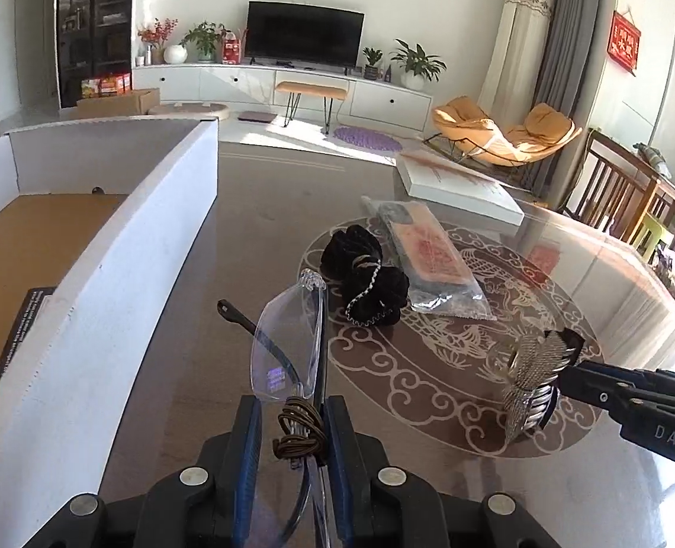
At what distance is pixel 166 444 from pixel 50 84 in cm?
500.1

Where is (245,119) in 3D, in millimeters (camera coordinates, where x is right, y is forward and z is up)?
(-640, 2471, 1156)

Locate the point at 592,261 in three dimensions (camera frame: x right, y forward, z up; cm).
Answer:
(46.8, 54.9, 3.8)

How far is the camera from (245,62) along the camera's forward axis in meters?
2.50

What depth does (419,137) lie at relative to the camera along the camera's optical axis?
277.0 centimetres

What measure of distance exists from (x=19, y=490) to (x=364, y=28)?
312.1 cm

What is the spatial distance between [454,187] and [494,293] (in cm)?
22.5

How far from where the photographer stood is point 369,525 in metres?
0.06

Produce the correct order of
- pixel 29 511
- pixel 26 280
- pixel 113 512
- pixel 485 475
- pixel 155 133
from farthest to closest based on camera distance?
pixel 155 133 > pixel 26 280 > pixel 485 475 > pixel 29 511 > pixel 113 512

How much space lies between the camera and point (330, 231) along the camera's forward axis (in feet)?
1.34

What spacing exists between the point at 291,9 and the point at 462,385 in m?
2.97

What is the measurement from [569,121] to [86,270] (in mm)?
2439

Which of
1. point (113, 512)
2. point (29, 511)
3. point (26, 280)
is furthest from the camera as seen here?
point (26, 280)

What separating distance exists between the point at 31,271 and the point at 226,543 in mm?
349

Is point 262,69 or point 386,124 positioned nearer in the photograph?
point 262,69

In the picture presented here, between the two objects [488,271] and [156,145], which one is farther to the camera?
[488,271]

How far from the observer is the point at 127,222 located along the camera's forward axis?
180 mm

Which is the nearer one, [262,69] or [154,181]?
[154,181]

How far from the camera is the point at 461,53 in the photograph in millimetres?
2490

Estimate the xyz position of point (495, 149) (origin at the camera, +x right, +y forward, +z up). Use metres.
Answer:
(0.923, 1.881, 0.727)

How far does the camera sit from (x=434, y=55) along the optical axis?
98.93 inches

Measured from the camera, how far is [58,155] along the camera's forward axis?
347 mm

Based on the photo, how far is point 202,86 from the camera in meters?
2.48
